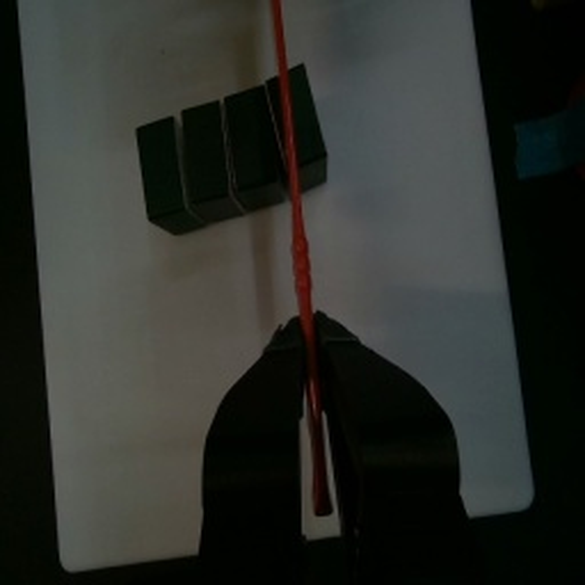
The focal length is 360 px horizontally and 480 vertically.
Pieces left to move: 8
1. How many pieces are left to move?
8 pieces
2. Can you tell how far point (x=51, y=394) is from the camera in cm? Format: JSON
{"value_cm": 19.8}
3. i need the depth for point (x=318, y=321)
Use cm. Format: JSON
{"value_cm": 12.8}
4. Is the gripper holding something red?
Yes, the gripper is holding a long, thin red object.
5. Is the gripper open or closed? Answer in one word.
Closed
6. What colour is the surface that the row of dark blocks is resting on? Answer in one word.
White
